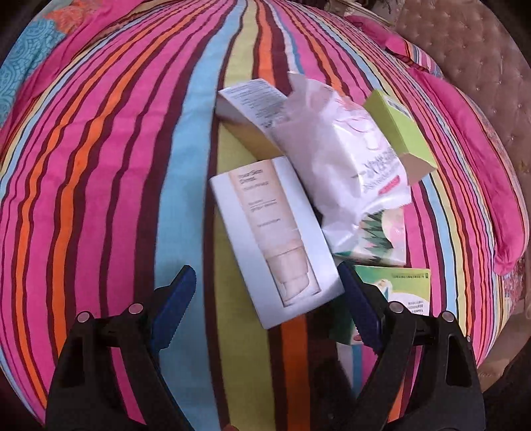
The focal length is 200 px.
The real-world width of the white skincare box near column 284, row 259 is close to 4.5 cm.
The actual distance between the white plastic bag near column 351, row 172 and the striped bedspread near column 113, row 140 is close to 18.3 cm.
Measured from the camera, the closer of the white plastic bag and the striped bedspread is the white plastic bag.
